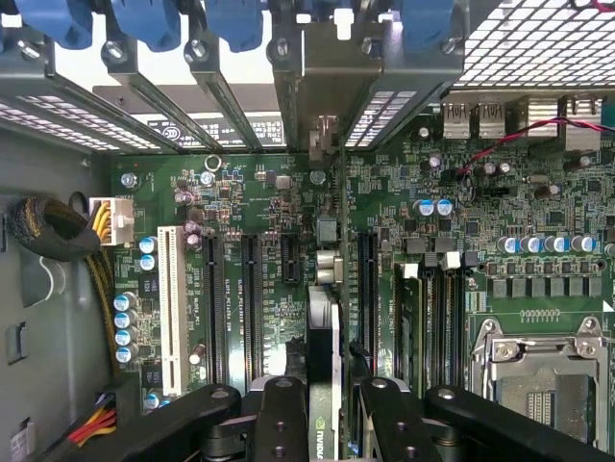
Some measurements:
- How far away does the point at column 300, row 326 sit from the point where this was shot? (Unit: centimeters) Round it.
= 20
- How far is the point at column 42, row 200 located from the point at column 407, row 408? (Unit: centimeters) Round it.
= 15
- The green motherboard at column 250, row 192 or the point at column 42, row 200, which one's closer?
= point at column 42, row 200
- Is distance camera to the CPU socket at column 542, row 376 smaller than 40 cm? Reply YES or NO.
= YES
